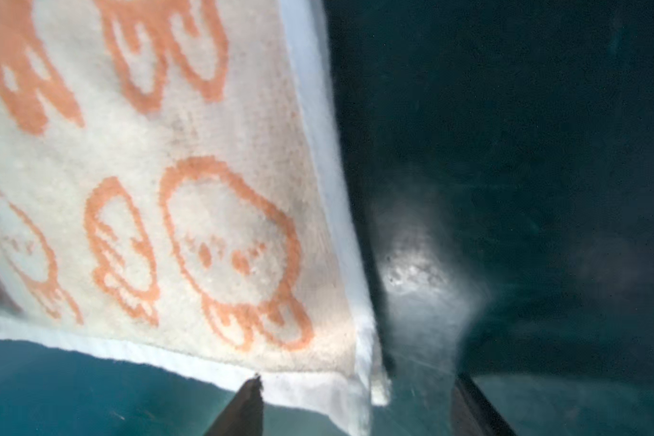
[request] Going 3 inches along the direction the fingers point: short of the cloth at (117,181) still? Return a boolean.
[reply] false
[request] How much higher or lower than the tool line is the cloth, as seen by the wrist camera, in inches? Just the number. Positive means down.
[reply] -2.0
[request] Looking at the image, how far left or right of the fingertips is the cloth, in inches? Just the number. Positive means left.
[reply] 2.8
